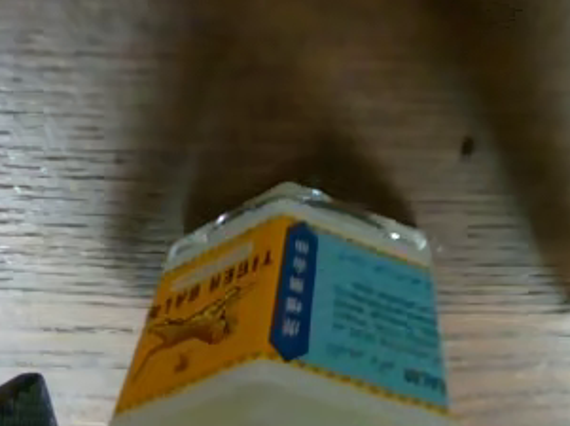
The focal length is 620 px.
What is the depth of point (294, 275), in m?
0.07
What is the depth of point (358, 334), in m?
0.07
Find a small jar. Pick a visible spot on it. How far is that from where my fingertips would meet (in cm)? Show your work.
Where the fingertips would meet: at (341, 404), depth ≈ 9.5 cm
Small jar: at (290, 366), depth ≈ 6.2 cm
Forward = object depth − fingertip depth = 6.2 − 9.5 = -3.3 cm
Right of the fingertips ≈ -0.5 cm
Down from the fingertips ≈ -1.5 cm
Total distance = √(forward² + right² + down²) = √((-3.3)² + (-0.5)² + (-1.5)²) = 3.7 cm
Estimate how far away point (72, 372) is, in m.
0.12
